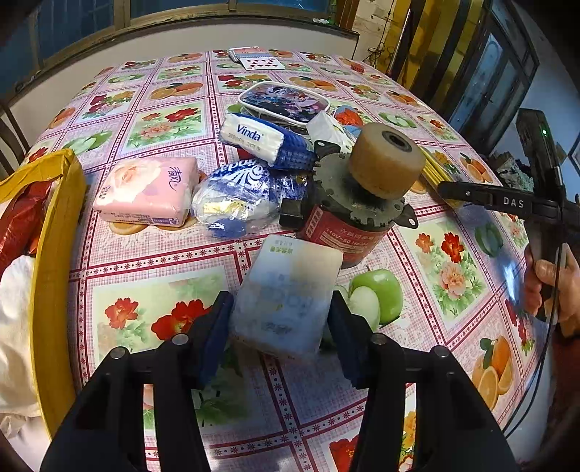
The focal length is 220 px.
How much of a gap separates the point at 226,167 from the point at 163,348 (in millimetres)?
121

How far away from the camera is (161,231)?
14.5 centimetres

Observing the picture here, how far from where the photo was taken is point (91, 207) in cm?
14.6

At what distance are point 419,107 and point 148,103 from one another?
560mm

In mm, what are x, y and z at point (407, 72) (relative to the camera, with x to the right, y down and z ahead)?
(835, -1072, 962)

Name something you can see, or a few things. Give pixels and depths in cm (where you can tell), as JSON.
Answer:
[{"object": "pink tissue pack", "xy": [148, 190], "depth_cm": 13.2}, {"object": "motor", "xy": [348, 203], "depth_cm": 10.7}, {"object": "counter", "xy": [152, 261], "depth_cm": 13.2}, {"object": "yellow bag", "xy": [55, 254]}, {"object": "table", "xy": [120, 254], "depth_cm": 13.0}]

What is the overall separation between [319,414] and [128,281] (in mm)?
143

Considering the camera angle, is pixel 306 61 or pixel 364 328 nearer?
pixel 364 328

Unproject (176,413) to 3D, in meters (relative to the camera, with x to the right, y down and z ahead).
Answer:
(-0.028, 0.048, 0.042)

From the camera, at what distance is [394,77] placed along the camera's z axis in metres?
1.032

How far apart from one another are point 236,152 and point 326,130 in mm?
90

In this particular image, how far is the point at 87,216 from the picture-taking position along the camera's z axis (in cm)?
14.1

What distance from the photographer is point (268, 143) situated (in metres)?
0.125

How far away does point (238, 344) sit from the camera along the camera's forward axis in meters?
0.114

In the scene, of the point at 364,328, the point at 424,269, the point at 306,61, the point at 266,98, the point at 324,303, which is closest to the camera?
the point at 364,328

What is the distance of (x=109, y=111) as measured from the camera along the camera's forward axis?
229mm

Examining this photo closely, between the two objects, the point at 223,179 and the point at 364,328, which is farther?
the point at 223,179

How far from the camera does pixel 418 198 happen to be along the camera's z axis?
0.205 meters
